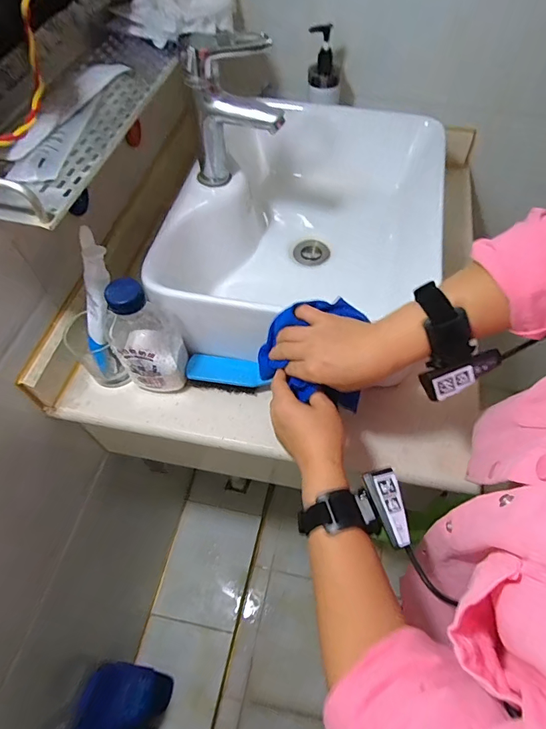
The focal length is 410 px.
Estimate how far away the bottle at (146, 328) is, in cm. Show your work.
Endpoints: (110, 282), (180, 391)
True size ≈ 16.3 cm
Size in pixels = √((180 − 110)² + (391 − 282)²) = 130 px
Depth = focal length × true size ÷ size in pixels = 410 × 16.3 ÷ 130 = 51.4 cm
